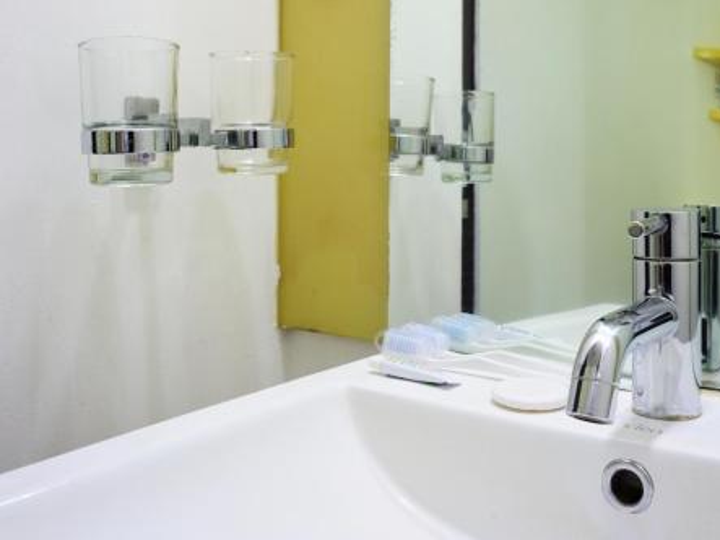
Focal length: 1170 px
Q1. What is the depth separation between the chrome faucet at (649, 327) and the plastic wrapped toothbrush at (442, 358), the farther of the two?
Options: 36.7 centimeters | 77.5 centimeters | 17.4 centimeters
A1. 17.4 centimeters

Q2. Please tell me the depth of the chrome glass holder at (181, 139) as seen from the camera.
Options: 96.2 centimeters | 57.6 centimeters
A2. 96.2 centimeters

Q3. The glass tumbler at (129, 109) — depth?
Options: 466.6 centimeters | 155.3 centimeters | 269.2 centimeters | 89.6 centimeters
A3. 89.6 centimeters

Q4. Which of the surface at (60, 150) and the surface at (268, 371) is at the greater distance from the camera?
Options: the surface at (268, 371) | the surface at (60, 150)
A4. the surface at (268, 371)

